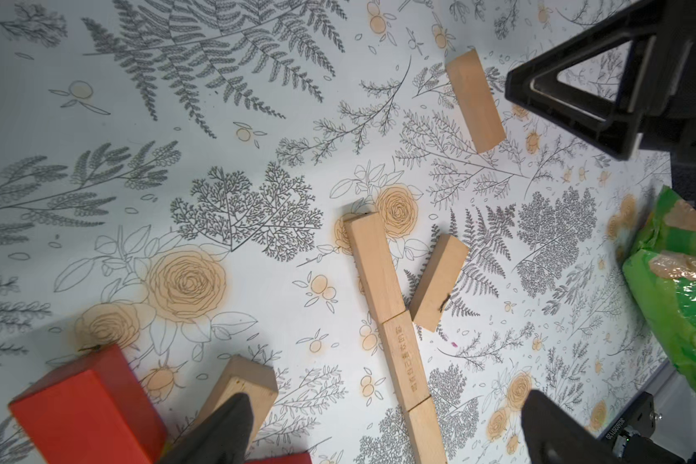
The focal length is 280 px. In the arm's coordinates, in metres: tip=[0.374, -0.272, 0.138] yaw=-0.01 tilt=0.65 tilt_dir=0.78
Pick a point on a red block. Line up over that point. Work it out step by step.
Red block: at (87, 416)
Spot straight below the gripper: (305, 319)
Error right in the image ≈ -0.105 m
Error up in the image ≈ -0.022 m
Image right, in the arm's axes = (cos(yaw), sin(yaw)) = (cos(-0.01), sin(-0.01)) = (1.000, -0.010)
Image up, in the arm's axes = (-sin(yaw), cos(yaw)) = (0.010, 1.000)
Move = error right × image right + error up × image up = -0.105 × (1.000, -0.010) + (-0.022) × (0.010, 1.000) = (-0.105, -0.021) m
New position = tip + move = (0.374, -0.272) + (-0.105, -0.021) = (0.269, -0.293) m
Distance to move = √((-0.105)² + (-0.021)²) = 0.107 m
Lined up before moving (within 0.02 m)? 0.107 ≥ 0.02, so no
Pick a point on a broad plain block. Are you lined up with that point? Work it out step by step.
Broad plain block: at (449, 256)
Spot straight below the gripper: (305, 319)
Error right in the image ≈ 0.115 m
Error up in the image ≈ 0.039 m
Image right, in the arm's axes = (cos(yaw), sin(yaw)) = (cos(-0.01), sin(-0.01)) = (1.000, -0.010)
Image up, in the arm's axes = (-sin(yaw), cos(yaw)) = (0.010, 1.000)
Move = error right × image right + error up × image up = 0.115 × (1.000, -0.010) + 0.039 × (0.010, 1.000) = (0.115, 0.038) m
New position = tip + move = (0.374, -0.272) + (0.115, 0.038) = (0.489, -0.234) m
Distance to move = √(0.115² + 0.038²) = 0.121 m
Lined up (within 0.02 m)? 0.121 ≥ 0.02, so no
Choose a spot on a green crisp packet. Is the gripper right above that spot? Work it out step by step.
Green crisp packet: at (683, 270)
Spot straight below the gripper: (305, 319)
Error right in the image ≈ 0.418 m
Error up in the image ≈ 0.016 m
Image right, in the arm's axes = (cos(yaw), sin(yaw)) = (cos(-0.01), sin(-0.01)) = (1.000, -0.010)
Image up, in the arm's axes = (-sin(yaw), cos(yaw)) = (0.010, 1.000)
Move = error right × image right + error up × image up = 0.418 × (1.000, -0.010) + 0.016 × (0.010, 1.000) = (0.418, 0.012) m
New position = tip + move = (0.374, -0.272) + (0.418, 0.012) = (0.792, -0.260) m
Distance to move = √(0.418² + 0.012²) = 0.418 m
Lined up (within 0.02 m)? 0.418 ≥ 0.02, so no
